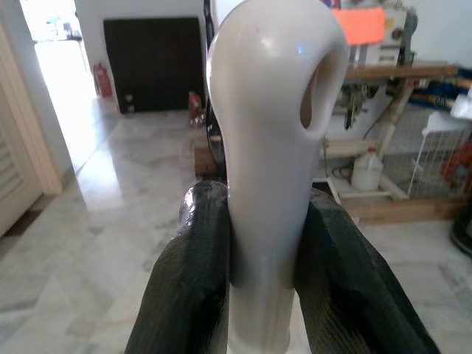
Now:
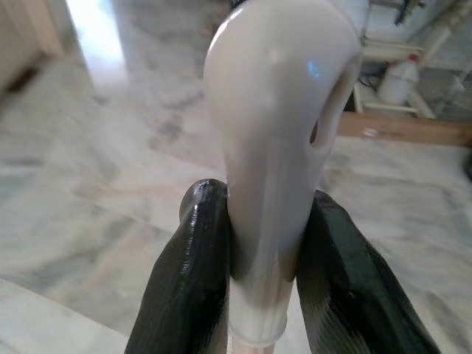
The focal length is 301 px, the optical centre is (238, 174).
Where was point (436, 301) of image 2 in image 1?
out of view
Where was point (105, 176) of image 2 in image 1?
[100, 307]
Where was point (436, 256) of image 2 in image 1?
[455, 342]
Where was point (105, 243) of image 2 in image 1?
out of view
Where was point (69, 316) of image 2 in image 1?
out of view
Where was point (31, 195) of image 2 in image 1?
[20, 343]
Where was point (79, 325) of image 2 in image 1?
out of view
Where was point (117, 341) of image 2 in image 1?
out of view
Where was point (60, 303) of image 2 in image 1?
out of view
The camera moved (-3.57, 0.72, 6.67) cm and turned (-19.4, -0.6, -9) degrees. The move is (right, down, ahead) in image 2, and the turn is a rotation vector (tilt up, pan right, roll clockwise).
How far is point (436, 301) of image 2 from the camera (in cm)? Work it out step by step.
In image 1: out of view, so can't triangulate
Depth ≈ 84.3 cm
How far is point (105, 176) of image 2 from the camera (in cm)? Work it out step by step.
In image 1: (100, 307)
Lens distortion: small
Corrected for the turn = (100, 307) rotated by (19.4, 0.6, 9) degrees = (104, 177)
Disparity in x = 104 − 105 = -1 px, too small to triangulate
Depth ≈ 102.9 cm
